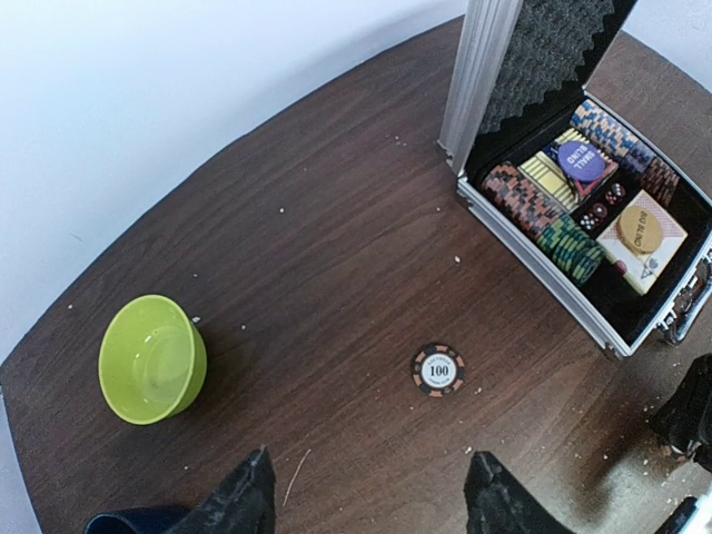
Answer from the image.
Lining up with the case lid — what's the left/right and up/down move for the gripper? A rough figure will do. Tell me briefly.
Jog 154 mm right and 166 mm up.
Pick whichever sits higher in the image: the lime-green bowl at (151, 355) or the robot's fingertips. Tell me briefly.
In the image, the lime-green bowl at (151, 355) appears higher than the robot's fingertips.
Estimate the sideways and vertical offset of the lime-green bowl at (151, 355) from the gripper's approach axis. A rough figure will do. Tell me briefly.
You'd move 210 mm left and 113 mm down.
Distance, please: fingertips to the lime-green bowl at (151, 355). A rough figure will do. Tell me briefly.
Something like 307 mm.
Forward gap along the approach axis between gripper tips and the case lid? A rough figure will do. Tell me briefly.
227 mm more.
